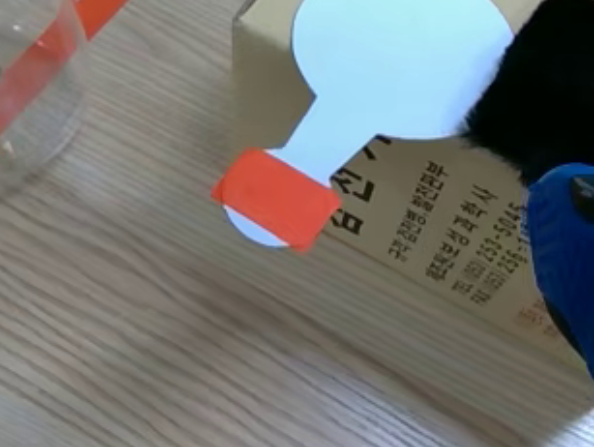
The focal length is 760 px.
**What's the z-distance of the surface at 74,393 from the camera, in cm?**
Its depth is about 28.4 cm.

**Which is further off, the surface at 579,291 or the surface at 97,318?**
The more distant is the surface at 97,318.

**Camera distance of the surface at 86,82, in cm?**
I'd estimate 33.0 cm.

**What's the z-distance of the surface at 544,358 from the camera, in cm?**
Somewhere near 29.9 cm.

